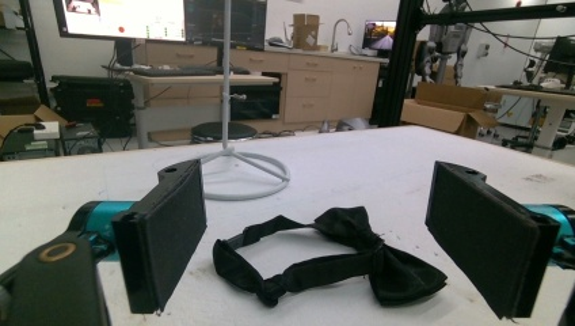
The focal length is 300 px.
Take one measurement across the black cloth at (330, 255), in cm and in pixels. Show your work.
Physical size ≈ 13.4 cm
Opposite edges: (213, 257), (412, 255)
Size in pixels = √((412 - 213)² + (257 - 255)²) = 199 px
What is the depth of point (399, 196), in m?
0.324
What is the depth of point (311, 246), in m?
0.225
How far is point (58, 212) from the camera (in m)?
0.240
